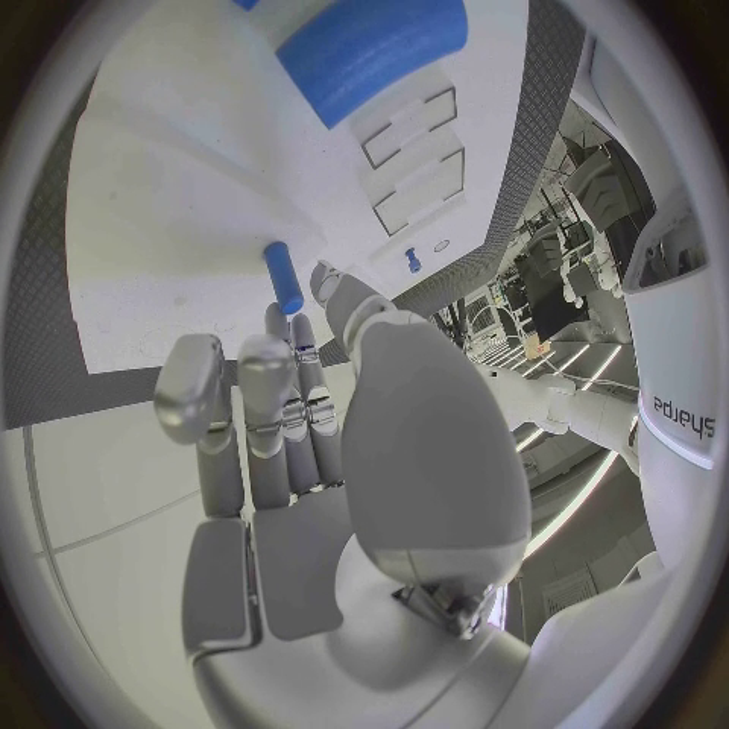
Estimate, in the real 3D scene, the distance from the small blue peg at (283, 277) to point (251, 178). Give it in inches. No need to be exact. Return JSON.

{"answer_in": 2}

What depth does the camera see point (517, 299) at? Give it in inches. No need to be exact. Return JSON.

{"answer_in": 84}

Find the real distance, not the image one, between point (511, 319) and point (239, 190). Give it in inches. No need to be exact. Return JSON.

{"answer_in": 120}

